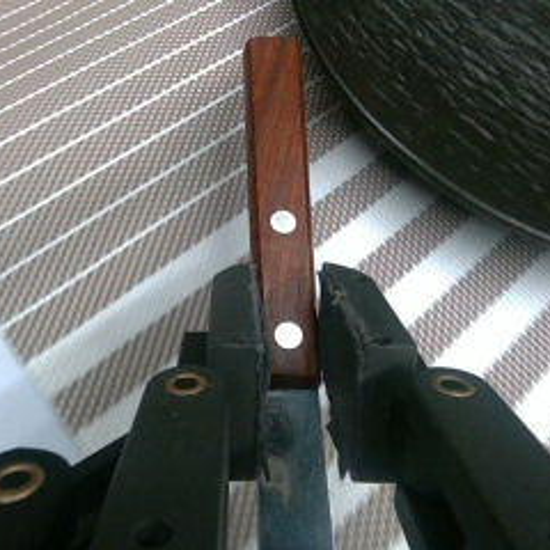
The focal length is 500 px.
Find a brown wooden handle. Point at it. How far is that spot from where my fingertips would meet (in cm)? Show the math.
Where the fingertips would meet: pixel (287, 308), depth ≈ 11.4 cm
Brown wooden handle: pixel (273, 56), depth ≈ 10.8 cm
Forward = object depth - fingertip depth = 10.8 - 11.4 = -0.6 cm
Right of the fingertips ≈ -0.3 cm
Down from the fingertips ≈ -5.5 cm
Straight-line distance = sqrt(forward^2 + right^2 + down^2) = sqrt((-0.6)^2 + (-0.3)^2 + (-5.5)^2) = 5.5 cm
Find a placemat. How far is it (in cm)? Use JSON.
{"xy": [53, 113], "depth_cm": 15.8}
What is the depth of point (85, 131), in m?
0.16
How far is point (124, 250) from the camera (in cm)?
14.2
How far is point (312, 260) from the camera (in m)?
0.10
